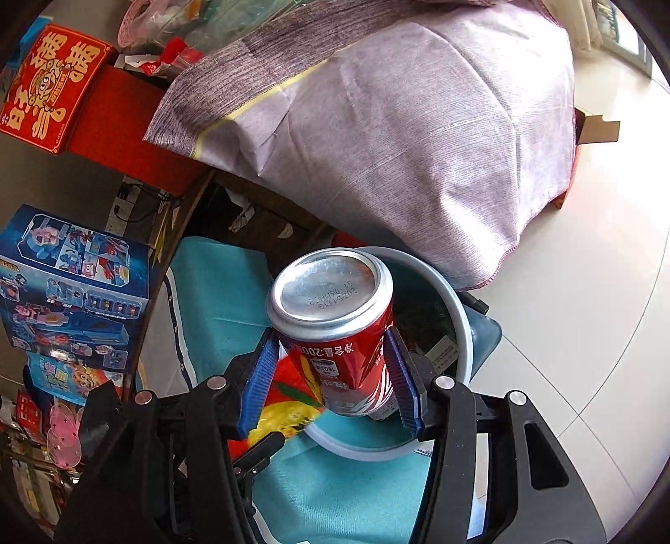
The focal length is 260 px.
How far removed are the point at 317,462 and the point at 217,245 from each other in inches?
18.57

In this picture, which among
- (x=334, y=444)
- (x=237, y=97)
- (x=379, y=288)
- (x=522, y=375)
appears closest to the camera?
(x=379, y=288)

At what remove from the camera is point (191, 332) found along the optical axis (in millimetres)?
380

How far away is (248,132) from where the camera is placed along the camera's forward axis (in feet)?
1.117

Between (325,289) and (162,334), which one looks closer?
(325,289)

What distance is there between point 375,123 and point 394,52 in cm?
11.6

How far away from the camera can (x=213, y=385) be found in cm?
7.3

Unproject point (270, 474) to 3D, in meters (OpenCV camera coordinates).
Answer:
(-0.069, 0.230, 0.215)

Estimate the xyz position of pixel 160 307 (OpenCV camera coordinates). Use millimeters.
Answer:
(-419, 92, 521)

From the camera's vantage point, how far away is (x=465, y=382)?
0.177 meters

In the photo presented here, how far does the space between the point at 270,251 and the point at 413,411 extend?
65.2 cm

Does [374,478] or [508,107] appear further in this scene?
[374,478]

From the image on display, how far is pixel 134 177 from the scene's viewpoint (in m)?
0.415

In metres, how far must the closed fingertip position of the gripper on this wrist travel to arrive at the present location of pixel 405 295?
0.201

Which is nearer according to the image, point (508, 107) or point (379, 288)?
point (379, 288)

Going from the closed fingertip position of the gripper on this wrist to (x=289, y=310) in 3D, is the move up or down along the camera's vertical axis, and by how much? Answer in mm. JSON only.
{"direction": "up", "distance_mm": 20}

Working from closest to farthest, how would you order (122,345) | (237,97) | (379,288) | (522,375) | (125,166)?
(379,288) → (237,97) → (125,166) → (522,375) → (122,345)

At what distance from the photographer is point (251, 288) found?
0.501 meters

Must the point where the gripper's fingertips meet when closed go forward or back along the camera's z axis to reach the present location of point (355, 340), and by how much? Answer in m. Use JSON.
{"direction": "back", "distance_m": 0.029}

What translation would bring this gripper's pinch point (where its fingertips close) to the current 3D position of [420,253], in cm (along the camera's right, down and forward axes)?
(8.4, -5.2, 10.7)

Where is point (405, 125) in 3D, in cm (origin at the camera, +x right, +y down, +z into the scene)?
(7.3, -14.3, 21.8)

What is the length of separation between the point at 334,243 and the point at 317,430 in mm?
515

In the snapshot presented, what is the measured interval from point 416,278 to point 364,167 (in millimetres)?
131

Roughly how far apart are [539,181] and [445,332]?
0.807 ft

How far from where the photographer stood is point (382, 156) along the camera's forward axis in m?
0.238

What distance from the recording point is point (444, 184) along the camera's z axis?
201 mm

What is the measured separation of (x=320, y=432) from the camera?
0.253m
